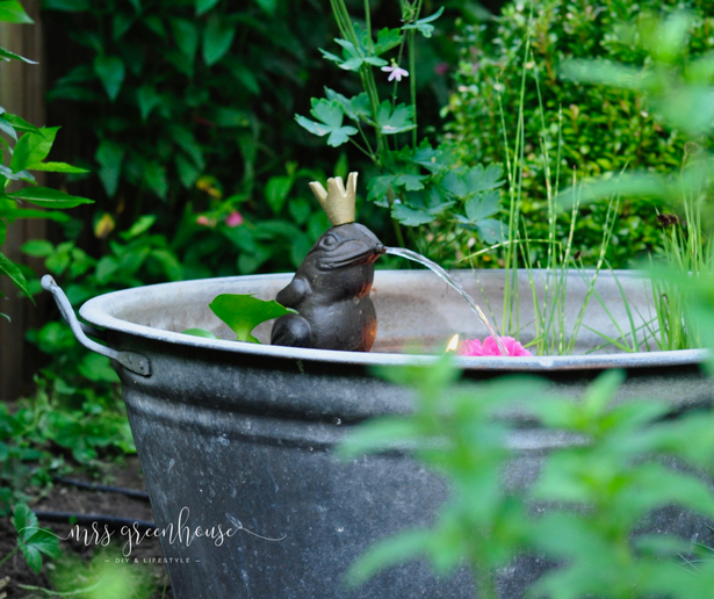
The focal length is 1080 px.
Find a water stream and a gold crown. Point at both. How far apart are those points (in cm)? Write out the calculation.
Water stream: pixel (453, 284), depth: about 116.2 cm
Gold crown: pixel (337, 199), depth: about 113.0 cm
Difference in the image plane: about 15.3 cm
Depth difference = 116.2 - 113.0 = 3.2 cm
Total distance = sqrt(difference in the image plane^2 + depth difference^2) = sqrt(15.3^2 + 3.2^2) = 15.6 cm
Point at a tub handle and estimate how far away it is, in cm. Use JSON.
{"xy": [85, 330], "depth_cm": 110.5}
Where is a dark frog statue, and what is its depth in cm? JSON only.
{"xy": [333, 280], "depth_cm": 110.5}
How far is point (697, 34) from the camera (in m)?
1.501
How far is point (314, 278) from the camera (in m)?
1.111
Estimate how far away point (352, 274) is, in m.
1.107
